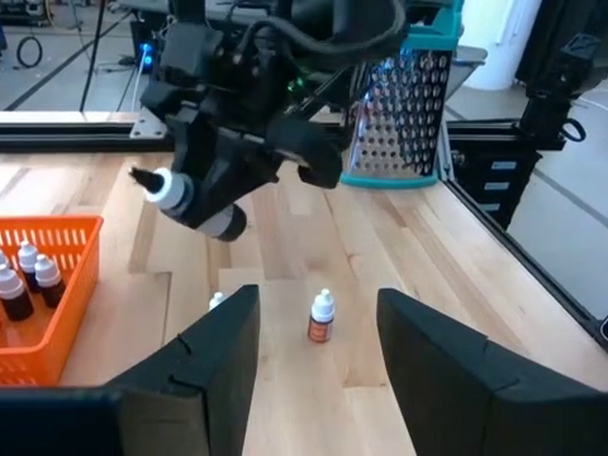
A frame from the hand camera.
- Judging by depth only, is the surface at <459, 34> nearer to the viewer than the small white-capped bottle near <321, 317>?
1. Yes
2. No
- 2
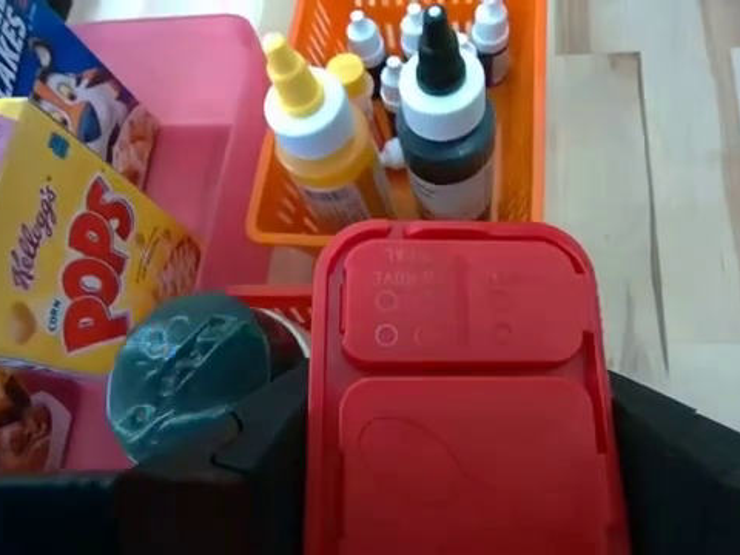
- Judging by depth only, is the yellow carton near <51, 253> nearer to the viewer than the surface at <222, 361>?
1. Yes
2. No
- 2
